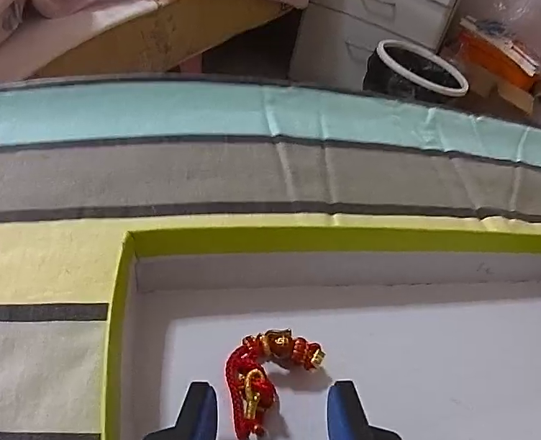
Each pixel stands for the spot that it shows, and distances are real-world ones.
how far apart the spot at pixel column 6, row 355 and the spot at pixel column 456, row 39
About 139.6cm.
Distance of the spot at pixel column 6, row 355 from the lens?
About 13.4cm.
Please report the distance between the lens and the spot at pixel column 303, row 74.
About 130.6cm.
